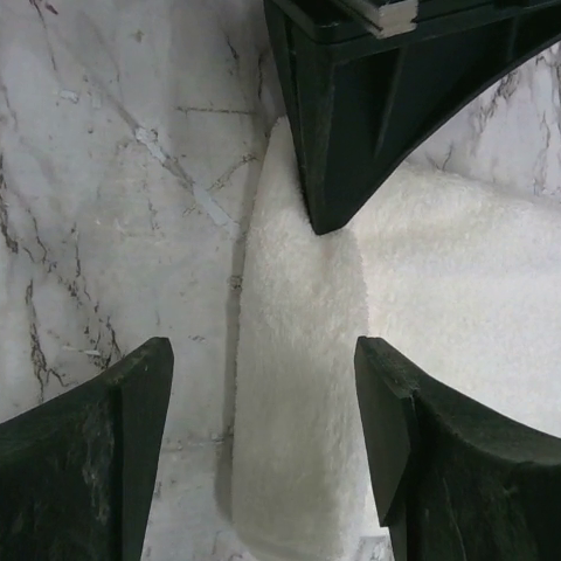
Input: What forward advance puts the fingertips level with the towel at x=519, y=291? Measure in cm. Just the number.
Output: 6.8
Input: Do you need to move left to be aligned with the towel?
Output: No.
